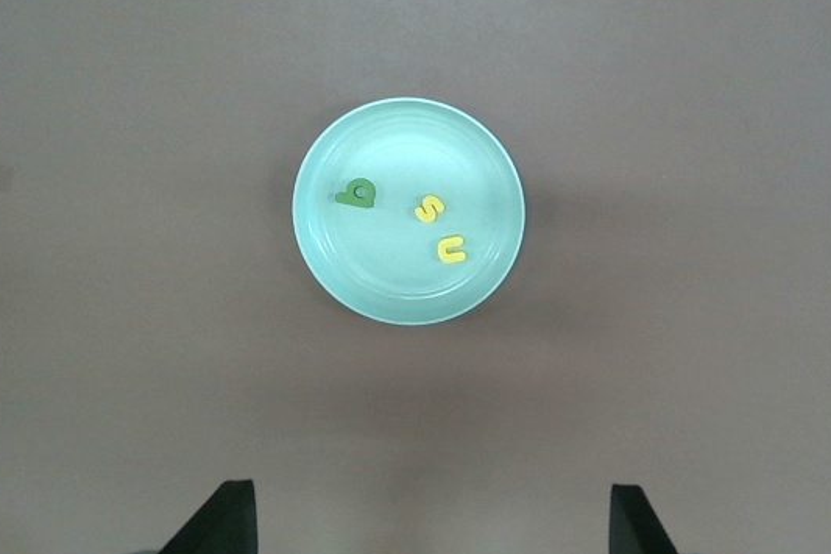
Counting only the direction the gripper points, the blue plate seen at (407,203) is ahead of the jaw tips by 387 millimetres.
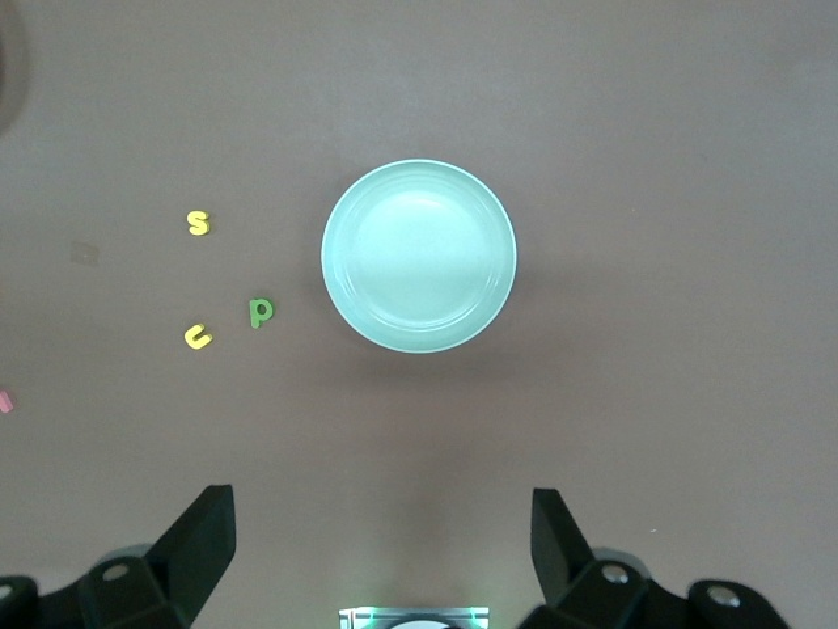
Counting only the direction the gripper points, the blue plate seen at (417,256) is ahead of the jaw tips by 386 millimetres.
